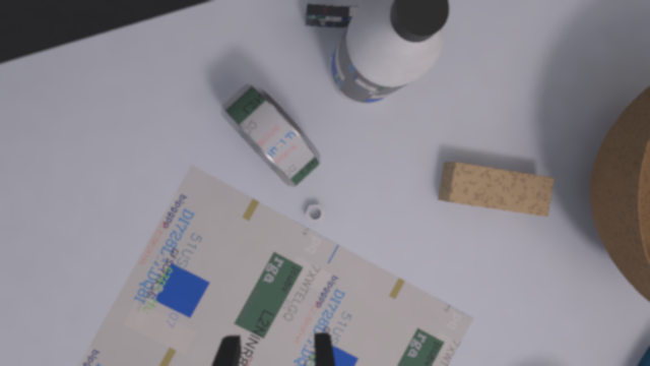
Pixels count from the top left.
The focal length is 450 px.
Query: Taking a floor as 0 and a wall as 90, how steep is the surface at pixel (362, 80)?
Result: About 90 degrees.
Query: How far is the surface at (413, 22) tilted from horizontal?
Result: About 0 degrees.
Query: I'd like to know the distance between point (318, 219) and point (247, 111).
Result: About 12cm.
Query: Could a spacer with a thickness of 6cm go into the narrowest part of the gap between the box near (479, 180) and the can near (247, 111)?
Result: Yep.
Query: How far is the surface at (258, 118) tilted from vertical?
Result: About 72 degrees.
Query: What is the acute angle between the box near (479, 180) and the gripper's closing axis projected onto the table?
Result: About 10 degrees.
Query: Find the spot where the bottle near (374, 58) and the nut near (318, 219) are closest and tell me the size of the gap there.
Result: About 9cm.
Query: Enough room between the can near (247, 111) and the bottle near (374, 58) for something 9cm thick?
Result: Nope.
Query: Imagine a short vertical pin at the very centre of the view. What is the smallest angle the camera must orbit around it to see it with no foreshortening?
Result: About 83 degrees.
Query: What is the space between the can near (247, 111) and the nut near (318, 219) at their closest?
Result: About 3cm.
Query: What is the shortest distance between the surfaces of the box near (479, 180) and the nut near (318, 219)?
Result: About 11cm.
